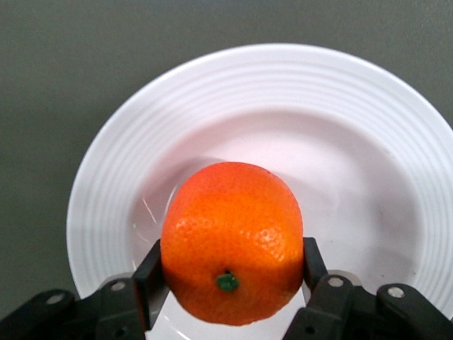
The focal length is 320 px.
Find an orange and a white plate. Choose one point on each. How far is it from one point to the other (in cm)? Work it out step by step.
Orange: at (233, 253), depth ≈ 12.1 cm
White plate: at (375, 169), depth ≈ 17.4 cm
Gap across the image ≈ 7.9 cm
Depth gap = 17.4 - 12.1 = 5.3 cm
Distance = sqrt(gap across the image^2 + depth gap^2) = sqrt(7.9^2 + 5.3^2) = 9.5 cm
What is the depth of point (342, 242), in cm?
19.4
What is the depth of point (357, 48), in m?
0.176
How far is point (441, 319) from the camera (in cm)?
9.2
